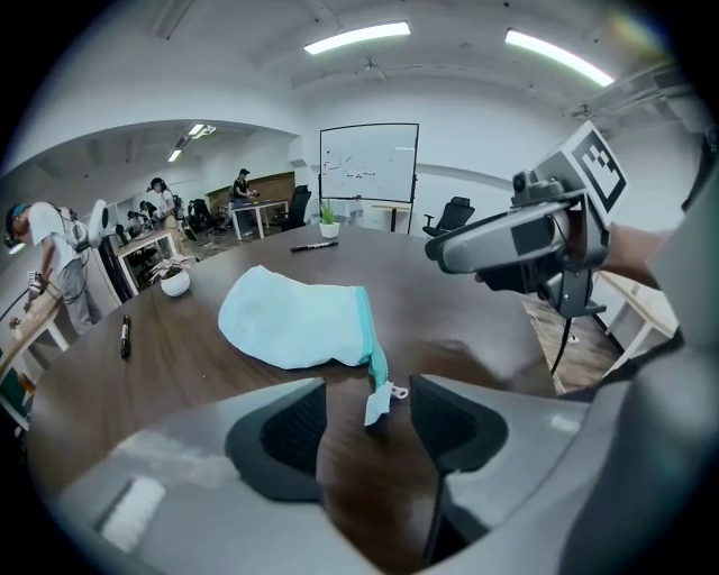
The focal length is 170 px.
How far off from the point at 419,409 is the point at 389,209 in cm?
300.6

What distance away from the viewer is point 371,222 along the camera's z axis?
300.3 cm

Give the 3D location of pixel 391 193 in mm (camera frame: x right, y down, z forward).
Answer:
(293, -1133, 1748)

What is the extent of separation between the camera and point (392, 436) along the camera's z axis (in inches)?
4.24

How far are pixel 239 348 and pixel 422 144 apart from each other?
10.428 ft

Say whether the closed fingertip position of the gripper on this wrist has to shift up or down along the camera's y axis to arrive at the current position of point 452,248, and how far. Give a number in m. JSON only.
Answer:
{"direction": "up", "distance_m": 0.083}

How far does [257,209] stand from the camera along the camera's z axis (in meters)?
2.756

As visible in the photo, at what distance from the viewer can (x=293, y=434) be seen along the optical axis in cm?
5.7

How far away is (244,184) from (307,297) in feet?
14.213

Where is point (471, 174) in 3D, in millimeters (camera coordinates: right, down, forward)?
(1602, -1811, 2018)

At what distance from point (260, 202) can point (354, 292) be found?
12.992 ft

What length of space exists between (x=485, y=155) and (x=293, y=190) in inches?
139.44

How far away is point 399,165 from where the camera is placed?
1.556 m

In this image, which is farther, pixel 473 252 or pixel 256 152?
pixel 256 152

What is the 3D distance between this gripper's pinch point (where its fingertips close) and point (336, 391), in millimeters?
56

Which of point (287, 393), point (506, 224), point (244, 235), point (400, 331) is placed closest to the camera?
point (287, 393)

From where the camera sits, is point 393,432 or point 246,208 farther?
point 246,208

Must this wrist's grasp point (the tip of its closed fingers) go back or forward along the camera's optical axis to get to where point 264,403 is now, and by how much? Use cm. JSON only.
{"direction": "back", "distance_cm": 5.6}

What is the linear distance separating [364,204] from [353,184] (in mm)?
1104

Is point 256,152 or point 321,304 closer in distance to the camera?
point 321,304

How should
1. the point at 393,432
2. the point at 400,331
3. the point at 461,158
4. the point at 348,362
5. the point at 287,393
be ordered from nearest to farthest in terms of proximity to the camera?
the point at 287,393 < the point at 393,432 < the point at 348,362 < the point at 400,331 < the point at 461,158

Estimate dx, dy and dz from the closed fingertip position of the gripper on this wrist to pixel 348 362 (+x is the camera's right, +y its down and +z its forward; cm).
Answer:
(-2.4, 1.2, 4.4)

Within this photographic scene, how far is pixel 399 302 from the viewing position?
26.0 cm

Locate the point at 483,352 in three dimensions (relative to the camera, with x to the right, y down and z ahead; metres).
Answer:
(0.145, 0.072, 0.178)

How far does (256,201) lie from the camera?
3029 millimetres

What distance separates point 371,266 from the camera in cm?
36.9

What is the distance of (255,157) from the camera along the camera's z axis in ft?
9.177
